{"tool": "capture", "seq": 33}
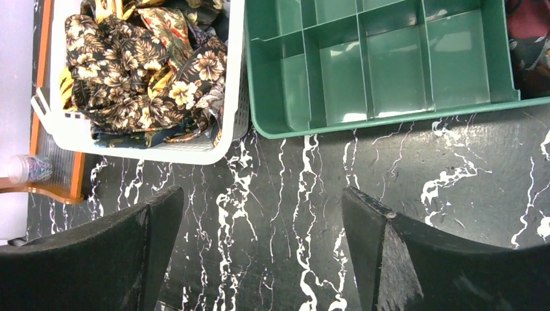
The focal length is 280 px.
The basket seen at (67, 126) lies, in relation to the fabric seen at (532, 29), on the left side of it in the image.
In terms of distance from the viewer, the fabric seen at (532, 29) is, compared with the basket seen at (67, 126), closer.
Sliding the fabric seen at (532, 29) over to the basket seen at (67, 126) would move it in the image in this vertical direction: down.
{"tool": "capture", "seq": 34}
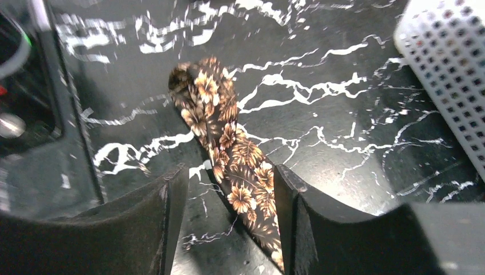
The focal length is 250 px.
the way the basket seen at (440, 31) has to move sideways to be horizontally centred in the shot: left.
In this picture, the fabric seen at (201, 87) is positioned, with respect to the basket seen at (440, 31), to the left.
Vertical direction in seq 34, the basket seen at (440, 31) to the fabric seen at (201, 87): down.
